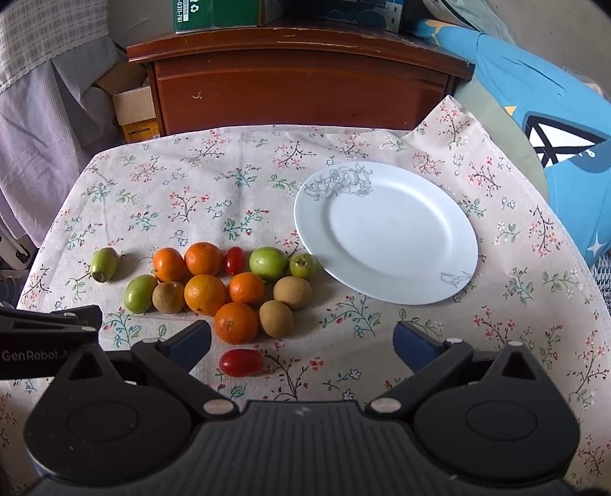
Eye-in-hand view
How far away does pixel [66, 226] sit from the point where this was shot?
269 mm
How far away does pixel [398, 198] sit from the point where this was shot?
324 mm
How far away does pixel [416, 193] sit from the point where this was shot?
325 mm
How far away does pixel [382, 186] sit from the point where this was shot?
334 mm
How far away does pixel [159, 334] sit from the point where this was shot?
208 mm
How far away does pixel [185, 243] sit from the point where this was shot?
268 mm
